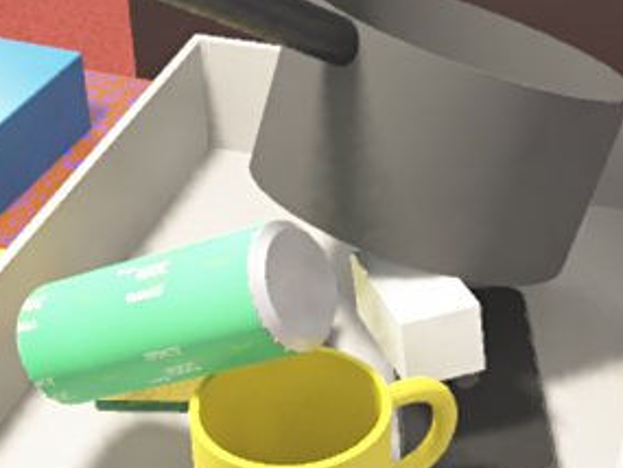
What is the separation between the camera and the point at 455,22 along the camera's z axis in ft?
2.702

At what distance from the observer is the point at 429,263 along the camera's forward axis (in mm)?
694

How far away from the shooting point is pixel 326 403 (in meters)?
0.668

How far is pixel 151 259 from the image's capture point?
63.3 centimetres

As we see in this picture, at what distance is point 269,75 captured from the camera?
0.909 metres

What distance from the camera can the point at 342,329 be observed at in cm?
79.3

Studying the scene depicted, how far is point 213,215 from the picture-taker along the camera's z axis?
0.886 m

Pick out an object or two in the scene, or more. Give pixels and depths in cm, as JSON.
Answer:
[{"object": "can", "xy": [180, 316], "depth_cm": 60.6}, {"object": "mug", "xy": [302, 427], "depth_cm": 67.9}]
